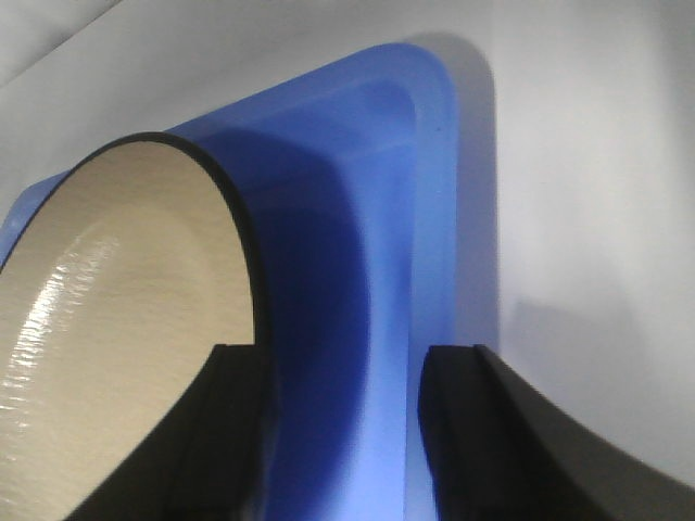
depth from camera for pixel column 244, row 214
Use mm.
177 millimeters.
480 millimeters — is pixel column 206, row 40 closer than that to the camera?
Yep.
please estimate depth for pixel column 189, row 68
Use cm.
34.4 centimeters.
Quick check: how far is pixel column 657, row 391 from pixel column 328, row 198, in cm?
13.4 centimeters.
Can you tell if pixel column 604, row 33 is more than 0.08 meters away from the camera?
Yep.
